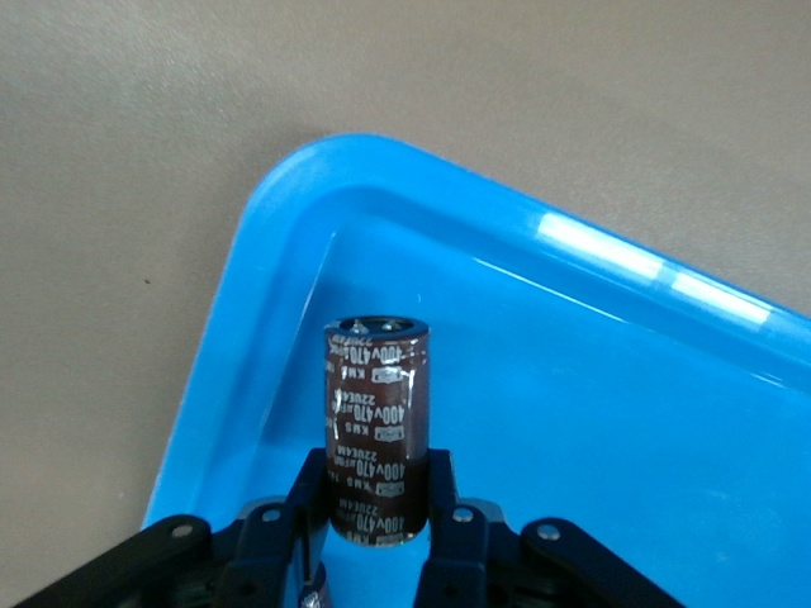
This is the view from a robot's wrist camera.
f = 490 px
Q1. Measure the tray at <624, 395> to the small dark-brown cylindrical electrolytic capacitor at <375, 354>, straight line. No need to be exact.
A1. Approximately 105 mm.

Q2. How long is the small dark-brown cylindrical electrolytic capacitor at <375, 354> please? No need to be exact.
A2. Approximately 66 mm.

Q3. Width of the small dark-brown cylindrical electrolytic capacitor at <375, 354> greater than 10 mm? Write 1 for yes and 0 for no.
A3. 1

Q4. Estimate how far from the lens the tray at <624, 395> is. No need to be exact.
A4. Approximately 183 mm.

